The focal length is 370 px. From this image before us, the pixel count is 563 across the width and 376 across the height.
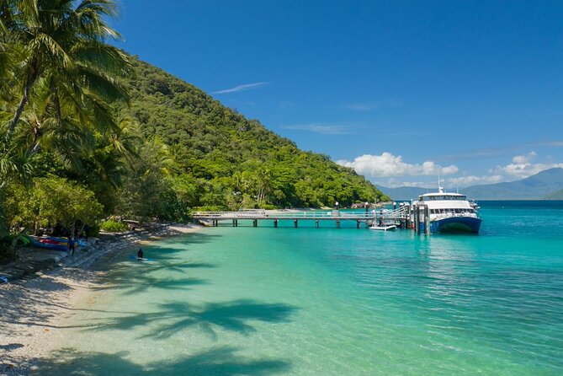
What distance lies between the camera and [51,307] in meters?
11.7

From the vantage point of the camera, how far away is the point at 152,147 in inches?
1612

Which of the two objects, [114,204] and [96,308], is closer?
[96,308]

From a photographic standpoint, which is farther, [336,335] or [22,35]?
[22,35]

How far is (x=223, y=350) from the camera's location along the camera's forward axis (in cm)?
918

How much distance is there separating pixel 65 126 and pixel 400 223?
4728 centimetres

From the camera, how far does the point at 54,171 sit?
20.6 m

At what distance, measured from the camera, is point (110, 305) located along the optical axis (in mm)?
12602

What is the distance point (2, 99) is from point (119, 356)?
491 inches

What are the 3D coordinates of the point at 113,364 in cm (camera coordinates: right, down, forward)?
(-371, 389, 810)

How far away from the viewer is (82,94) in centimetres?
1382

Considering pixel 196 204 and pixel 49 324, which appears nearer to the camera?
pixel 49 324

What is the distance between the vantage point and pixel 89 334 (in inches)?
388

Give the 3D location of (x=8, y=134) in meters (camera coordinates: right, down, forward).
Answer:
(-7.56, -1.48, 10.19)

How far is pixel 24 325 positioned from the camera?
32.3 ft

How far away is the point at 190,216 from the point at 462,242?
34850 mm

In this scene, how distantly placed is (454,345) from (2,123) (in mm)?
19296

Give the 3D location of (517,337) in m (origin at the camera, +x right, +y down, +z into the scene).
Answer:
(6.60, 4.18, 10.29)

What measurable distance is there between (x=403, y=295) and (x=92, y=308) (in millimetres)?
11538

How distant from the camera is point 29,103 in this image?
15.6m

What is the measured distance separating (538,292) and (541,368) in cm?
850

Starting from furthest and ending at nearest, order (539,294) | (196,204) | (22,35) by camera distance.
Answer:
(196,204) > (539,294) > (22,35)

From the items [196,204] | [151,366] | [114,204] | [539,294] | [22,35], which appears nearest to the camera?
[151,366]
